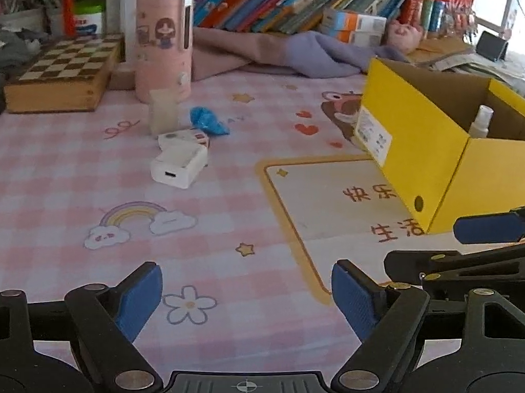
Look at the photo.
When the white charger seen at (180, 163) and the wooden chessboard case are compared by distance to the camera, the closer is the white charger.
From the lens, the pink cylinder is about 47.2 centimetres away.
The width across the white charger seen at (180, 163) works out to 4.9 centimetres.
